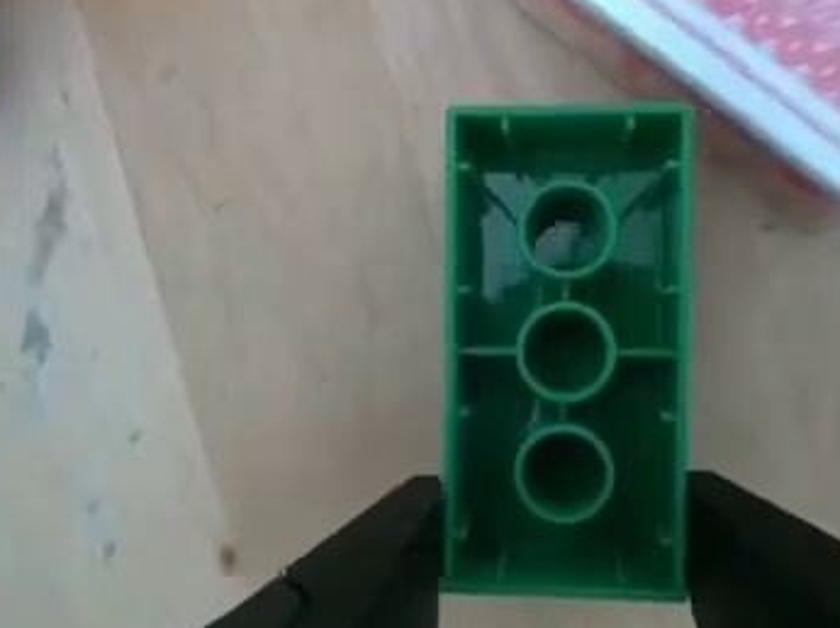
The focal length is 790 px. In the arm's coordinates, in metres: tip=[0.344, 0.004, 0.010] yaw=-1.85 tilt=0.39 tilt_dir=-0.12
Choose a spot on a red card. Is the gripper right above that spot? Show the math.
Red card: at (807, 25)
Spot straight below the gripper: (556, 498)
Gap right in the image ≈ 0.033 m
Gap up in the image ≈ 0.063 m
Image right, in the arm's axes = (cos(yaw), sin(yaw)) = (cos(-1.85), sin(-1.85)) = (-0.276, -0.961)
Image up, in the arm's axes = (-sin(yaw), cos(yaw)) = (0.961, -0.276)
Move = gap right × image right + gap up × image up = 0.033 × (-0.276, -0.961) + 0.063 × (0.961, -0.276) = (0.051, -0.049) m
Target = tip + move = (0.344, 0.004) + (0.051, -0.049) = (0.395, -0.045) m
Distance to move = √(0.051² + (-0.049)²) = 0.071 m
Lined up (within 0.02 m)? 0.071 ≥ 0.02, so no
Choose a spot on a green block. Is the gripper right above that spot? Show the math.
Green block: at (566, 351)
Spot straight below the gripper: (556, 498)
Gap right in the image ≈ 0.001 m
Gap up in the image ≈ 0.020 m
Image right, in the arm's axes = (cos(yaw), sin(yaw)) = (cos(-1.85), sin(-1.85)) = (-0.276, -0.961)
Image up, in the arm's axes = (-sin(yaw), cos(yaw)) = (0.961, -0.276)
Move = gap right × image right + gap up × image up = 0.001 × (-0.276, -0.961) + 0.020 × (0.961, -0.276) = (0.019, -0.006) m
Target = tip + move = (0.344, 0.004) + (0.019, -0.006) = (0.363, -0.002) m
Distance to move = √(0.019² + (-0.006)²) = 0.01992 m
Lined up (within 0.02 m)? 0.01992 < 0.02, so yes
